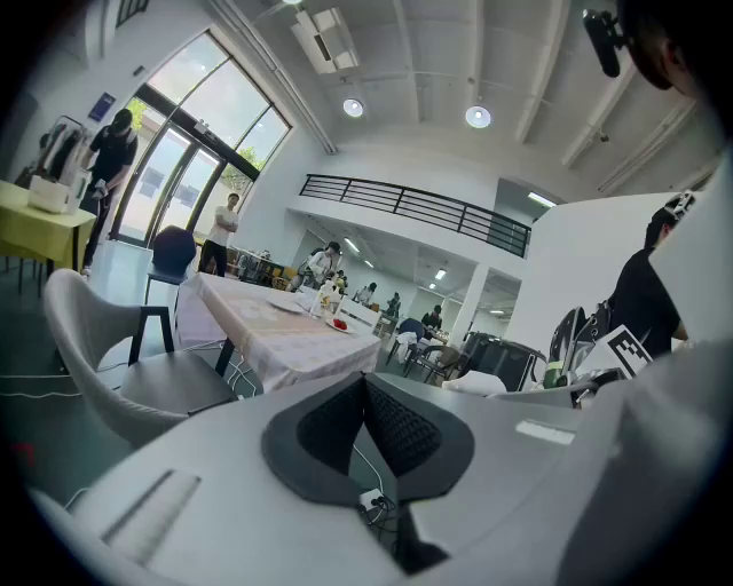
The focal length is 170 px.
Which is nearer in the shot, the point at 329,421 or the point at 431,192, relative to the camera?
the point at 329,421

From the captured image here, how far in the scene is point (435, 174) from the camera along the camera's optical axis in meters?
3.672

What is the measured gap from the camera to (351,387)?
89mm

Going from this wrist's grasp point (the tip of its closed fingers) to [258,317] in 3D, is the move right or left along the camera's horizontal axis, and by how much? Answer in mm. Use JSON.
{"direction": "left", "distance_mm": 349}

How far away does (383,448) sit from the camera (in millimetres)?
79

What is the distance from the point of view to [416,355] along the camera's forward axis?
8.273ft

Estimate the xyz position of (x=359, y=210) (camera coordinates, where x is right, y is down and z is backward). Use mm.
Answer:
(-167, -1985, -4082)

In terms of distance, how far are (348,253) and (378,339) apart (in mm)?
5565

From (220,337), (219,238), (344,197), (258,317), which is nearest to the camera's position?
(258,317)

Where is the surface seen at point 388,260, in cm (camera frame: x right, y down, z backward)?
(74.9, -94.6, -553.0)

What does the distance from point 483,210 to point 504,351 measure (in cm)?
329.0

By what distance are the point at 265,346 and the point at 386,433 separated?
0.386 metres

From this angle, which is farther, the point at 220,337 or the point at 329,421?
the point at 220,337

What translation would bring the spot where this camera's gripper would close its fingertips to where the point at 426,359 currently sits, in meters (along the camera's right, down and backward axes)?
(0.849, 0.945, -2.151)

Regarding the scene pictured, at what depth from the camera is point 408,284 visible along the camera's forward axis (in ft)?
18.229

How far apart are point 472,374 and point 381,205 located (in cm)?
442.2

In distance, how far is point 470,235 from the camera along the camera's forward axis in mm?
3325

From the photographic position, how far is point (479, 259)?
309.8 centimetres

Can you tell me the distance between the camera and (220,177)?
2.797 meters

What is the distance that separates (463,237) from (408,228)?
1.195 metres

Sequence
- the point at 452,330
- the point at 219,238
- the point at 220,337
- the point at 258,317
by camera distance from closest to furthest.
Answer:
the point at 258,317 → the point at 220,337 → the point at 219,238 → the point at 452,330

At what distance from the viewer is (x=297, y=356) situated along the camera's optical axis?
0.386 meters

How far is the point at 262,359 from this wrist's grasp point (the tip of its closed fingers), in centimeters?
36.7

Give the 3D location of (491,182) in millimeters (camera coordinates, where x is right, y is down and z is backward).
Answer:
(3088, -2624, -3274)

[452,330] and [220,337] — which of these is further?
[452,330]

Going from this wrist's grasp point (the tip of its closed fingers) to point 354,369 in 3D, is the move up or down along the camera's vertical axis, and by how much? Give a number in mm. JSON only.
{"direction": "down", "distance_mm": 257}

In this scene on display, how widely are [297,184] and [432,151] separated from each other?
3.937m
